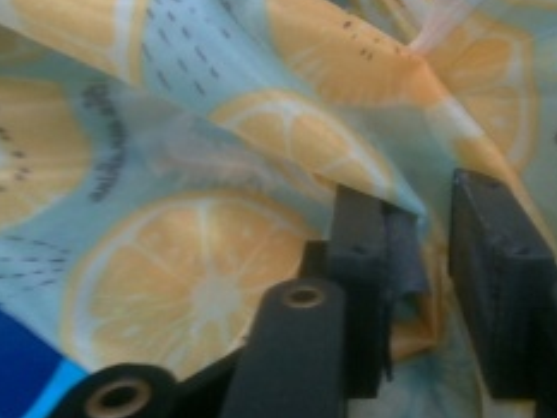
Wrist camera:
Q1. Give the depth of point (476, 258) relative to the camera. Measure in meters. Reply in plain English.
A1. The z-distance from the camera to point (476, 258) is 0.080 m.

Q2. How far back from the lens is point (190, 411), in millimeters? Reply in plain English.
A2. Point (190, 411) is at a depth of 61 mm.

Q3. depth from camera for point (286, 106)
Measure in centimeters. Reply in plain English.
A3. Point (286, 106) has a depth from the camera of 9.8 cm.

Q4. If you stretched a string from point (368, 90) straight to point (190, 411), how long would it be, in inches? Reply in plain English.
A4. From point (368, 90) to point (190, 411) it is 2.8 in.

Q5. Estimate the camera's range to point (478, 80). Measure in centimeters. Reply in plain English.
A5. Point (478, 80) lies at roughly 11.1 cm from the camera.

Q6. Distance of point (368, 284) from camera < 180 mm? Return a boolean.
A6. true

